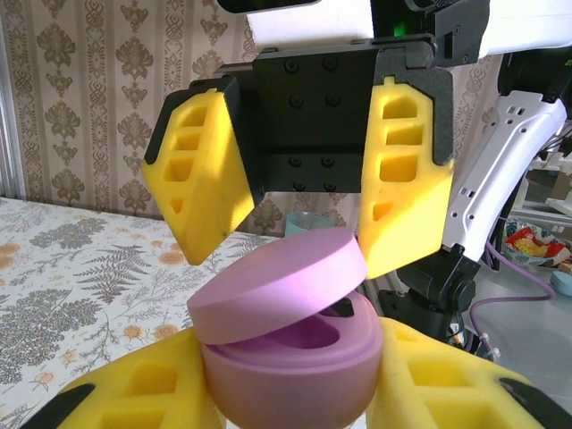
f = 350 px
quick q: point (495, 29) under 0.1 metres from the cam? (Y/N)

N

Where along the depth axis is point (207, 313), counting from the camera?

Estimated at 7.1 centimetres.

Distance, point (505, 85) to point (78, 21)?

~69.0 centimetres

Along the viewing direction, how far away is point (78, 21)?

The depth is 61.3 centimetres.

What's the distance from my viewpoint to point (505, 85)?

Maybe 40.1 centimetres.

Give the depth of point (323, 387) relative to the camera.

6.5 centimetres.

